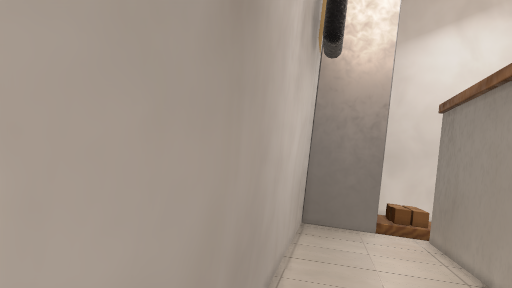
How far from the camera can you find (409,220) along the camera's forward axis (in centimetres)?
259.4

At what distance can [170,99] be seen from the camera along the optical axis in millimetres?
338

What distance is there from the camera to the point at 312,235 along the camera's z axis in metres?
2.185

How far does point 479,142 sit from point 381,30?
1043 millimetres

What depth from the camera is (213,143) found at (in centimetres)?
47.5

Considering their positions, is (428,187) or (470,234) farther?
(428,187)

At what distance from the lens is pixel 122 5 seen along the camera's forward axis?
0.249 metres

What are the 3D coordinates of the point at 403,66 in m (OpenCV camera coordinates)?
(1.252, -0.658, 3.835)

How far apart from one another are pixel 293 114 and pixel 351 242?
100.2 cm

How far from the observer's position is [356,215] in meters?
2.548

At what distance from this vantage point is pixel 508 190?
1439 millimetres

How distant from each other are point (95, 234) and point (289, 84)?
0.932 metres

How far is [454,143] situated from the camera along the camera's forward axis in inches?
84.10

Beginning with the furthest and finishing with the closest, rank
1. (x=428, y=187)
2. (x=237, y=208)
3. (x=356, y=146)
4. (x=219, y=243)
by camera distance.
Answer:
(x=428, y=187), (x=356, y=146), (x=237, y=208), (x=219, y=243)

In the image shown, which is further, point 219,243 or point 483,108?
point 483,108

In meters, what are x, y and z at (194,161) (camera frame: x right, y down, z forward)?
(-0.057, 0.016, 0.415)

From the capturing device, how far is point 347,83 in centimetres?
259.6

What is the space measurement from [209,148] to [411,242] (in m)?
2.145

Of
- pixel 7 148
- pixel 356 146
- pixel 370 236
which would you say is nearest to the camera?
pixel 7 148

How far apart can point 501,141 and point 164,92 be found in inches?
59.90

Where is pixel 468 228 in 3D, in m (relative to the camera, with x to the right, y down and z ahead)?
(0.841, 0.334, 1.788)

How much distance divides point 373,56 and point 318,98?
0.391 m

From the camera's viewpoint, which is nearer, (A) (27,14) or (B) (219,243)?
(A) (27,14)
